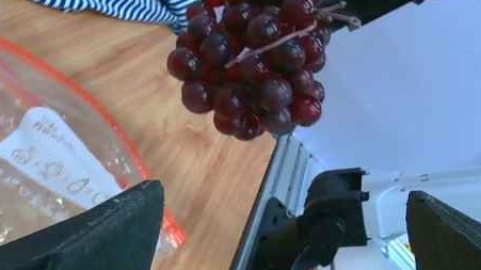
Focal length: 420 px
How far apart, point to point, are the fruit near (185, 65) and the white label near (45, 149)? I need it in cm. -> 10.9cm
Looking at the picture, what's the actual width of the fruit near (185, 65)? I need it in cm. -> 1.9cm
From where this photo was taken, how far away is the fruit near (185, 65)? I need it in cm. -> 22.3cm
